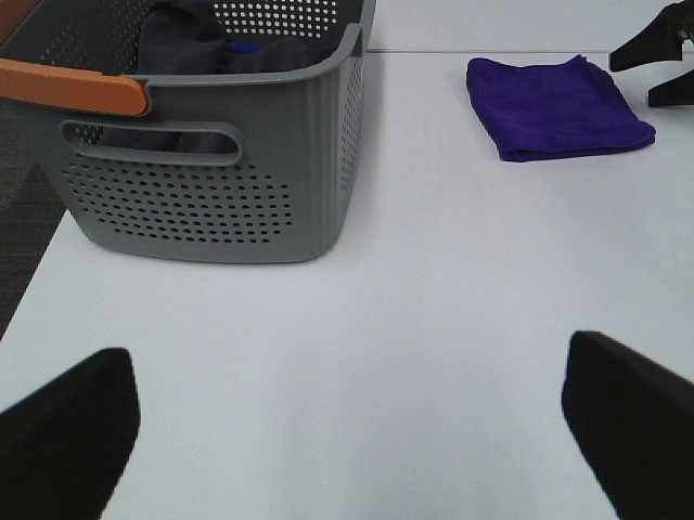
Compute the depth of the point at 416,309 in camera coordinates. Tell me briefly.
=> 39.9 centimeters, roughly.
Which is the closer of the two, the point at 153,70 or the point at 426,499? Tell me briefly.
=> The point at 426,499 is closer.
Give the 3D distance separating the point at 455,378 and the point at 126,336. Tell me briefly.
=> Somewhere around 23.3 centimeters.
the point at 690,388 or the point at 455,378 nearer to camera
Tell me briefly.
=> It's the point at 690,388.
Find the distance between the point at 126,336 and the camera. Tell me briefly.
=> Depth: 38.4 centimeters.
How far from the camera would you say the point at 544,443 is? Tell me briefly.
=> About 33.8 centimeters from the camera.
